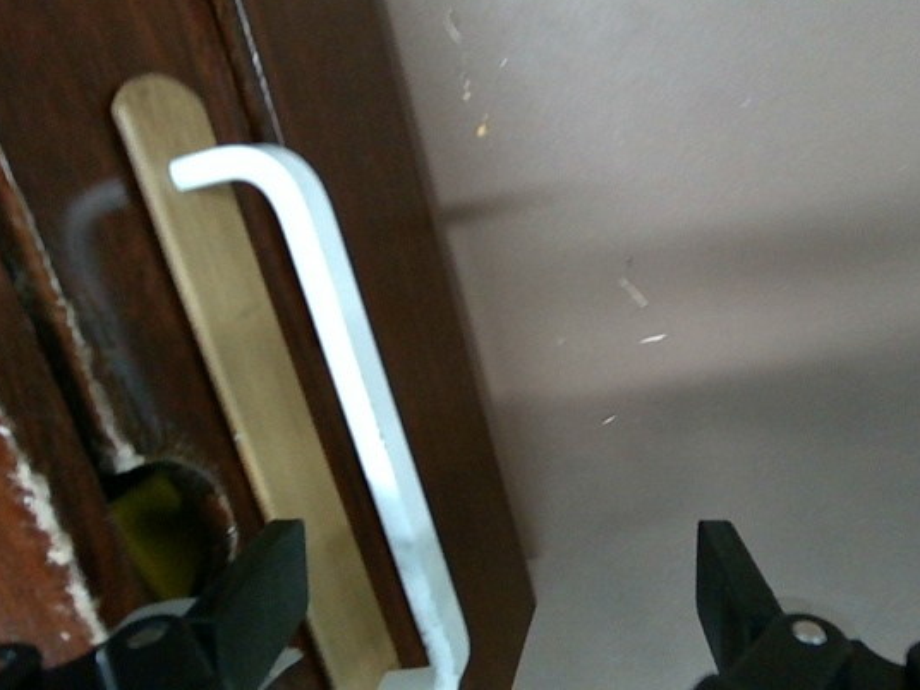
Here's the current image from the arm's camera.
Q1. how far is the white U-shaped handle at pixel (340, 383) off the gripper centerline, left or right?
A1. It's 4.1 cm to the left.

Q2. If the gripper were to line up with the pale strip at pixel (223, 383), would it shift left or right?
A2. The answer is left.

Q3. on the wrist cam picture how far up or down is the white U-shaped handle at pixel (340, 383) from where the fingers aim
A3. About 3.7 cm up.

